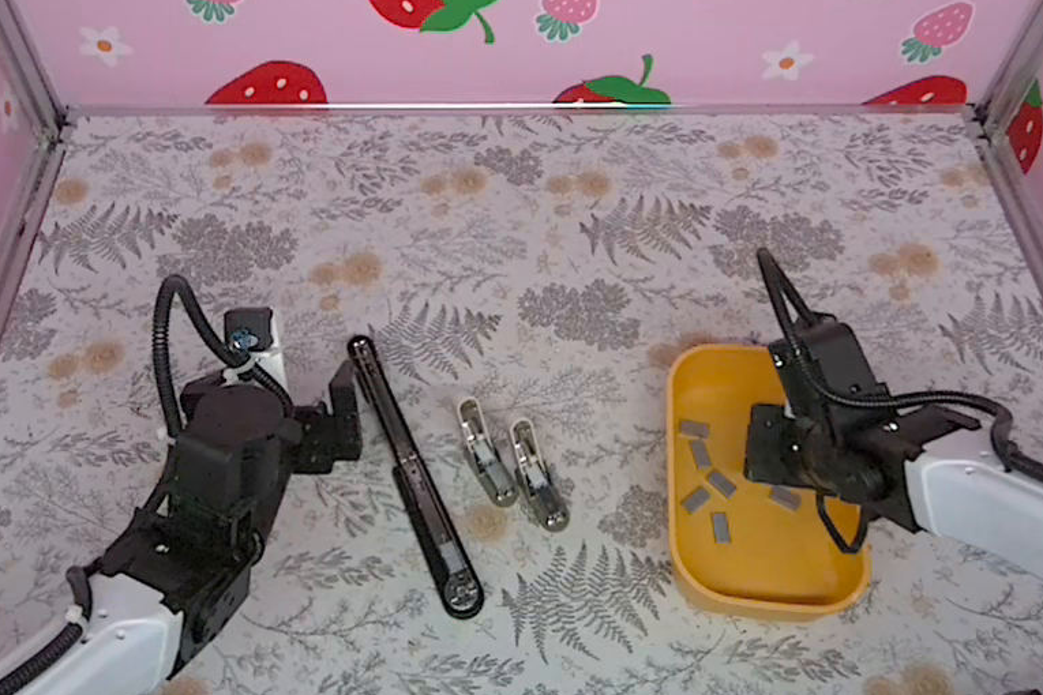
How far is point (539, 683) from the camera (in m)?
0.822
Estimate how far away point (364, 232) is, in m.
1.128
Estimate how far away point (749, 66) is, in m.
1.226
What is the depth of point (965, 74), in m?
1.229
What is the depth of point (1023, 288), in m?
1.083
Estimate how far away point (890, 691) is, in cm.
81.9
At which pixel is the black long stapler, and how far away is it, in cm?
(461, 594), 85.1 cm
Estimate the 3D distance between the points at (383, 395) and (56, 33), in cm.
60.1
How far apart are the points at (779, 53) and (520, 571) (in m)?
0.696
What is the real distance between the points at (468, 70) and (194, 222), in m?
0.376
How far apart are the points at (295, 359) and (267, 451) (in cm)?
35.8
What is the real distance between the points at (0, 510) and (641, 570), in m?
0.587
